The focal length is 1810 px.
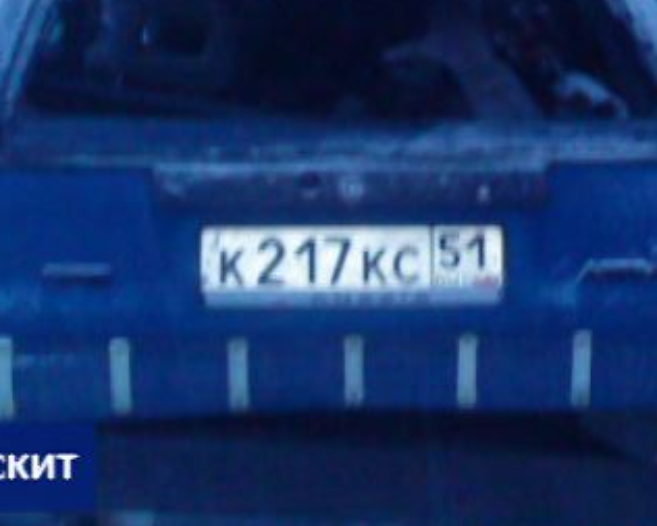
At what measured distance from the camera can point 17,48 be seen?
3628 millimetres

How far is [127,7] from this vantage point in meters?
4.03

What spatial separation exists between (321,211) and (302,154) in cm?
13

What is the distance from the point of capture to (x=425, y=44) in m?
4.02

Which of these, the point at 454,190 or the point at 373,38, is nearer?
the point at 454,190

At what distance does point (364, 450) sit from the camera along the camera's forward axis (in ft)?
12.3

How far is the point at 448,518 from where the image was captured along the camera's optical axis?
3.78 m

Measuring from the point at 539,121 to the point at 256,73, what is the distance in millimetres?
664

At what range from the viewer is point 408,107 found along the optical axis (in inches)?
154

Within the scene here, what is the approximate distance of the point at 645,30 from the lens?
3676mm

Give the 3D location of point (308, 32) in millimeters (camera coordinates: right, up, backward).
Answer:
(-47, 538, -4201)

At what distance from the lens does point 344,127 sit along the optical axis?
3.68 m

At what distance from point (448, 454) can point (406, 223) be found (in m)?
0.52

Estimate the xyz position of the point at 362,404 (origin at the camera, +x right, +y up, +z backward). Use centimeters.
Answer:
(7, -28, -362)

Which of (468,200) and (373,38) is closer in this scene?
(468,200)

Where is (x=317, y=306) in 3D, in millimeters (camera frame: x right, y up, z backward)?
(-22, -85, -3567)

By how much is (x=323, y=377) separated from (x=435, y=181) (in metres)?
0.45

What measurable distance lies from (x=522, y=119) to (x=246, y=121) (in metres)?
0.58

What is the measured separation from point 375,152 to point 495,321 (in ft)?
1.35

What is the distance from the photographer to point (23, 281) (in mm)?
3545
